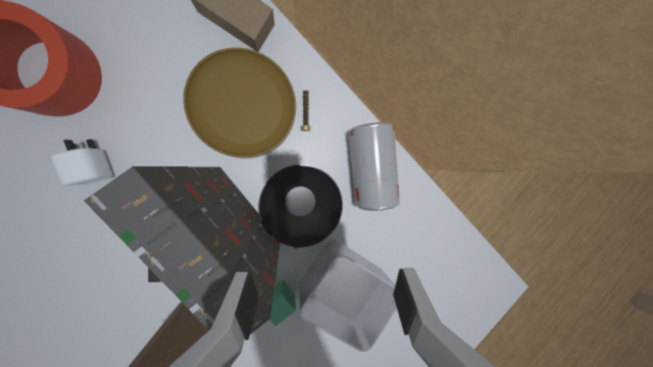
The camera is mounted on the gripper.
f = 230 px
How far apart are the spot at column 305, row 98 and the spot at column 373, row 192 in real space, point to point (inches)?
7

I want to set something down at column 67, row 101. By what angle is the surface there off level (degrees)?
90

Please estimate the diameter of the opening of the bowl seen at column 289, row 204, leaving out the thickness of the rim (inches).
5

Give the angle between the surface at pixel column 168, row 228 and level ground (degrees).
0

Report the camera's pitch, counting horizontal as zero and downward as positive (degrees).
80

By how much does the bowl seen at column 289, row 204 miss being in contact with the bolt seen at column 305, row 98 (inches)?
2

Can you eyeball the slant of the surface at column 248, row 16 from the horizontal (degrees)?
0

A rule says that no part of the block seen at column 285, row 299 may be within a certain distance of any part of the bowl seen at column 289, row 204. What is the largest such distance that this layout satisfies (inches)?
3

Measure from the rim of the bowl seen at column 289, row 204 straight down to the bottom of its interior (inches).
2

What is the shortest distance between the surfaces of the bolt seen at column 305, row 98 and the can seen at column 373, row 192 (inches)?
2

